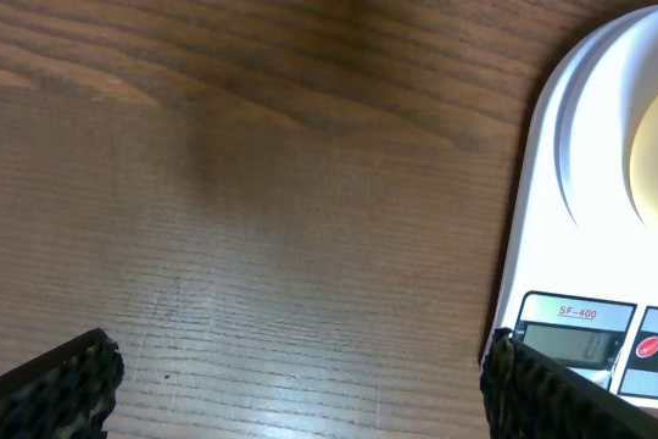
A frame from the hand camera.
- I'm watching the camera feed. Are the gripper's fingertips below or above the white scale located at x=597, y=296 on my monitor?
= below
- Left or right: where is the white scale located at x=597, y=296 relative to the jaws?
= right
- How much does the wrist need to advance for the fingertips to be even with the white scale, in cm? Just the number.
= 10.3
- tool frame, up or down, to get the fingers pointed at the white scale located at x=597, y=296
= down
